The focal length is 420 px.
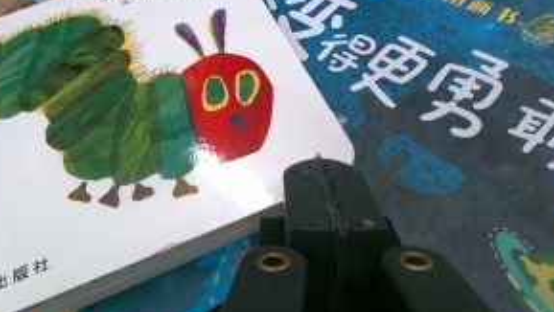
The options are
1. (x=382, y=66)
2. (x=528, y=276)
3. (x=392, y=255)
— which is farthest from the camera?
(x=382, y=66)

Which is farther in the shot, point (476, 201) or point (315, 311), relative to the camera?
point (476, 201)

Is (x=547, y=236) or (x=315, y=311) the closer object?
(x=315, y=311)

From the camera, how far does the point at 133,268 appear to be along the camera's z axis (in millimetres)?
106

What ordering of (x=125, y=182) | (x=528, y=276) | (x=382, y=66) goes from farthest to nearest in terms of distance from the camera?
1. (x=382, y=66)
2. (x=125, y=182)
3. (x=528, y=276)

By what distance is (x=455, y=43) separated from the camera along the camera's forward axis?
0.461 ft

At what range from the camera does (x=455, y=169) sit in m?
0.12

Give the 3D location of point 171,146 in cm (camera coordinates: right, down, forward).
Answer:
(-3.1, -0.3, 12.3)

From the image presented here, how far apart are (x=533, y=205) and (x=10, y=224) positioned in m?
0.14

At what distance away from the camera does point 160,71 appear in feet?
0.46

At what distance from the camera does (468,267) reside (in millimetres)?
101

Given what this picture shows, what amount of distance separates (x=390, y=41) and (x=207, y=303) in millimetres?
105

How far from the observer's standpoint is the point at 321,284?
7.2 centimetres

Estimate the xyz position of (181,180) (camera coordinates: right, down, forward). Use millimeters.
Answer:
(-25, 7, 110)

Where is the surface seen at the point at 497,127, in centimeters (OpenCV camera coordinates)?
(6.4, -0.8, 12.0)

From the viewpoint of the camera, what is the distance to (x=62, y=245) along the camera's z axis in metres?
0.11

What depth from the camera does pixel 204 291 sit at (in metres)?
0.11

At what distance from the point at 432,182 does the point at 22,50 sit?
0.15 m

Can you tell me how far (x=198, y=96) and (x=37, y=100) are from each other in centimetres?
5.6

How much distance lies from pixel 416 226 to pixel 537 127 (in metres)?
0.05

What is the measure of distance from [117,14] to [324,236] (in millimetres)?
131

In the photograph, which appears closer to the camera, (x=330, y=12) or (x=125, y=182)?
(x=125, y=182)

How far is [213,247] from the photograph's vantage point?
110mm
